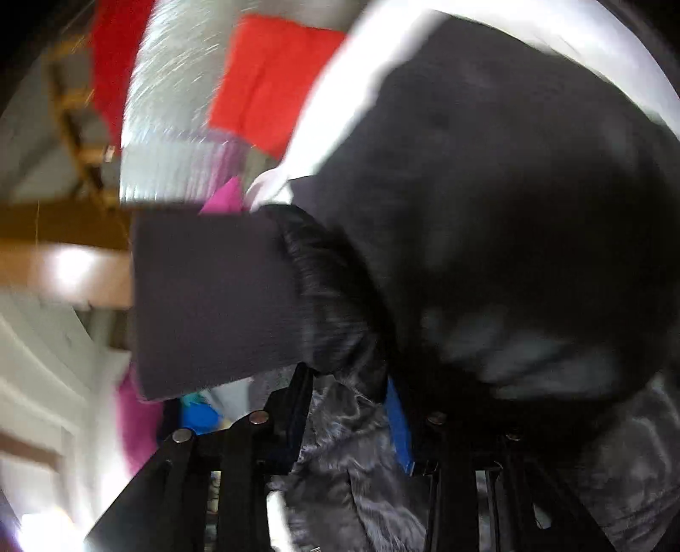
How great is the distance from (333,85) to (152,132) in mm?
691

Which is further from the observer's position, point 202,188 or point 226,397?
point 202,188

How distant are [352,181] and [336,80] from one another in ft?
1.00

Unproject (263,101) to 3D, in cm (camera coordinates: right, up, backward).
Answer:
(-20.8, 50.3, -50.1)

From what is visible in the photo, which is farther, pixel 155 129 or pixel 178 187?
pixel 178 187

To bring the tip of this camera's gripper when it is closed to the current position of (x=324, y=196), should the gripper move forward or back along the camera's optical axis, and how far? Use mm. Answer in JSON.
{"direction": "forward", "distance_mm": 100}

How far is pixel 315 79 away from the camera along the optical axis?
423 mm

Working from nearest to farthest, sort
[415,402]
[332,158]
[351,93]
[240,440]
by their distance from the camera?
[240,440] < [415,402] < [332,158] < [351,93]

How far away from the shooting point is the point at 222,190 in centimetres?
47.5

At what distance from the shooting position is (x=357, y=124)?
18.7 cm

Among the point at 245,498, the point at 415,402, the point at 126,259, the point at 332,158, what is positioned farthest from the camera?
the point at 126,259

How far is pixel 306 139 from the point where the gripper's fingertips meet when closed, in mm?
426

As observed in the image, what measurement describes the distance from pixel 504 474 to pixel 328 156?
27.4cm

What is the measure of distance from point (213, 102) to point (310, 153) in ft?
1.85

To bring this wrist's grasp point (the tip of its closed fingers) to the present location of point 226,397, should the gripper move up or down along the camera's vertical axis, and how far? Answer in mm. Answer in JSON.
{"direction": "down", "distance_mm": 259}

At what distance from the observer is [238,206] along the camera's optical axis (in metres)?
0.51

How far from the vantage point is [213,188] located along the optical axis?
836 mm

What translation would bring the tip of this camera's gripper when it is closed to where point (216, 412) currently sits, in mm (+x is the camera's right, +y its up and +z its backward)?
(-417, -334, -591)

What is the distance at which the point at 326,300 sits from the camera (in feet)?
0.38

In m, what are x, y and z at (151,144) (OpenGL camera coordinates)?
(-0.660, 0.529, -0.586)

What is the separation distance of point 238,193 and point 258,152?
0.42m

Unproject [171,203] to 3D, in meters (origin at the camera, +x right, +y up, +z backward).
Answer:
(-0.683, 0.376, -0.812)

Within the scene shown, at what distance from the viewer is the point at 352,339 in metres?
0.11

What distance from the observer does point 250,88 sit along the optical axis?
49.0 cm

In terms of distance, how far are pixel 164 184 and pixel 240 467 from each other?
3.453 feet

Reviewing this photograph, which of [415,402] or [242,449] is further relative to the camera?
[415,402]

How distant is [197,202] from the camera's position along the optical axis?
33.70 inches
